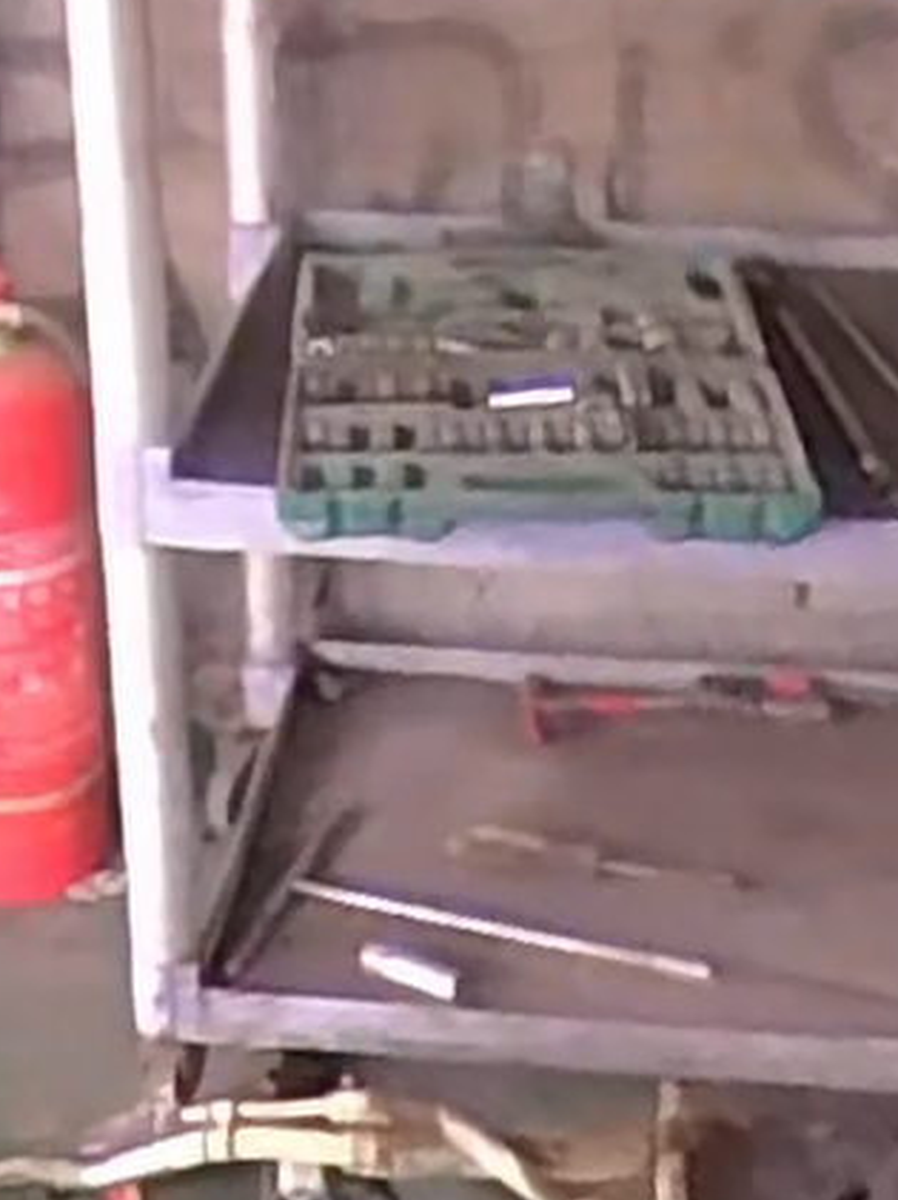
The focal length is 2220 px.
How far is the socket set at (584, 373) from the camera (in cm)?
128.9
